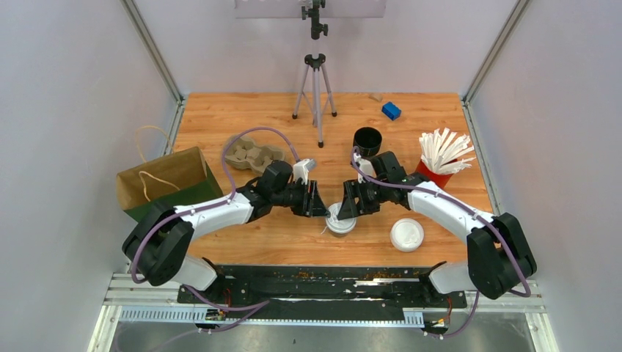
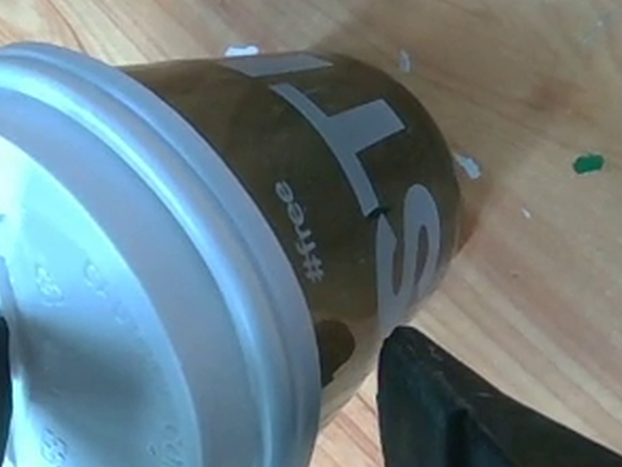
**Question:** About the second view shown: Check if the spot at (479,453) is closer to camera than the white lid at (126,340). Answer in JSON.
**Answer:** {"value": true}

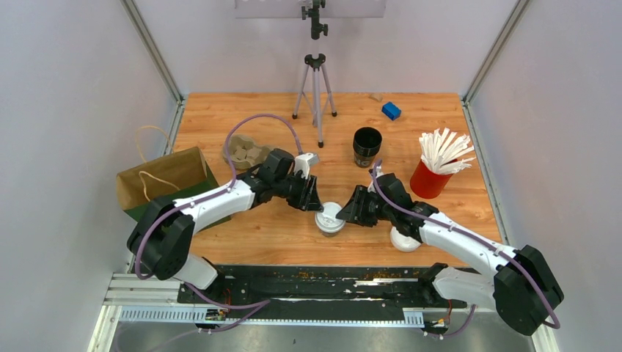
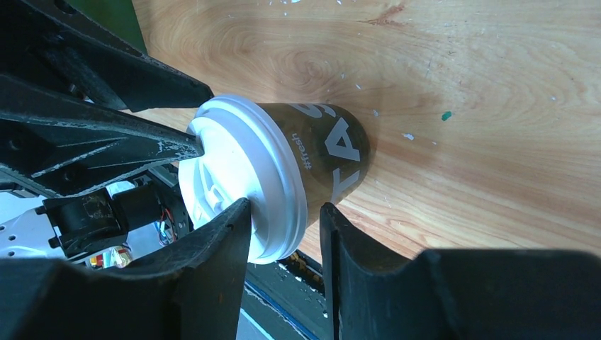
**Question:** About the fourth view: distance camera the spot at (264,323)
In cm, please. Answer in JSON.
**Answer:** {"value_cm": 37.5}

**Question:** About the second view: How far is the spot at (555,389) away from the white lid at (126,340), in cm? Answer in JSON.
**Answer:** {"value_cm": 12.0}

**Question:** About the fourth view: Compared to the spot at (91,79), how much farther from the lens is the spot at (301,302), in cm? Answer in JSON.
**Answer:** {"value_cm": 14.4}

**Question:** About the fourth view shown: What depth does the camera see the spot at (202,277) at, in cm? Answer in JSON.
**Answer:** {"value_cm": 7.3}

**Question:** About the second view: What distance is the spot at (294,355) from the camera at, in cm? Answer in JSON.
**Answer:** {"value_cm": 12.0}

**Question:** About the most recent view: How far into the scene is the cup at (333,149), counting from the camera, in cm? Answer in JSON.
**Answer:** {"value_cm": 16.7}

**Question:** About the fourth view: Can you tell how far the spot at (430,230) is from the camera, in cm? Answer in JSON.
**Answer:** {"value_cm": 19.3}

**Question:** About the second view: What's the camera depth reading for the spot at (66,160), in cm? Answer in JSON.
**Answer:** {"value_cm": 11.5}

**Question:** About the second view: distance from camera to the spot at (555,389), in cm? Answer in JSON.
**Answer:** {"value_cm": 20.7}

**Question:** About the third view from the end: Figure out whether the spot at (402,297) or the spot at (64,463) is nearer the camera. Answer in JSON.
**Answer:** {"value": "spot at (64,463)"}

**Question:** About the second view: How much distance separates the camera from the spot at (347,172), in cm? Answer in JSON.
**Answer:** {"value_cm": 15.4}

